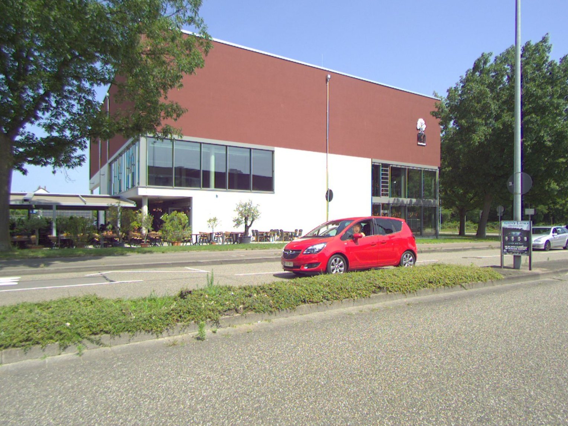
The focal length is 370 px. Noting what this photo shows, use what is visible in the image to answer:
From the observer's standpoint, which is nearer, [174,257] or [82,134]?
[174,257]

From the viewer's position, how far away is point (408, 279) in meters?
7.11

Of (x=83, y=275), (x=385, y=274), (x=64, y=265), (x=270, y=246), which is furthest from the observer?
(x=270, y=246)

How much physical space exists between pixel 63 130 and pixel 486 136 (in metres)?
28.8

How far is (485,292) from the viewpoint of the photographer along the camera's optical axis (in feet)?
24.0

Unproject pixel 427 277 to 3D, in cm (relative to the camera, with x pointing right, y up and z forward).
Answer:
(279, -120, 736)

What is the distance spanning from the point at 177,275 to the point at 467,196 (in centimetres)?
4643

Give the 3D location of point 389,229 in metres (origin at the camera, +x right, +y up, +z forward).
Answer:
(2.98, -0.47, 10.73)

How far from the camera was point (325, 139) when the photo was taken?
106ft

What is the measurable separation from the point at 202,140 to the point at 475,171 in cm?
2335

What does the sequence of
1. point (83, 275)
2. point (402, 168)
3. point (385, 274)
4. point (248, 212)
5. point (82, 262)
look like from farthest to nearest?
point (402, 168) > point (248, 212) > point (82, 262) > point (83, 275) > point (385, 274)

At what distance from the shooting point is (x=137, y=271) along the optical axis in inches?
416

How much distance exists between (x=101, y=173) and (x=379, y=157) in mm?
28997

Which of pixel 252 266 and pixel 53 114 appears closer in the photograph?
pixel 252 266

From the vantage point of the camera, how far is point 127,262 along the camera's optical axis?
1233cm

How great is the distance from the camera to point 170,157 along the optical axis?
24649mm

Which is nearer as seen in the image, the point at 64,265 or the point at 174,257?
the point at 64,265

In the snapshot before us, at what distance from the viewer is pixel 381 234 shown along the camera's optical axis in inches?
402

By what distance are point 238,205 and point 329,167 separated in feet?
31.1

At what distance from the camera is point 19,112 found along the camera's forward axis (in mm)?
12663

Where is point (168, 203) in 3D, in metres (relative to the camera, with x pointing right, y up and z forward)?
(-9.53, 0.74, 29.71)

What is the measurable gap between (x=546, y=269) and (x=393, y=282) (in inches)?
226

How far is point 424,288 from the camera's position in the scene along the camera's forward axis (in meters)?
7.21
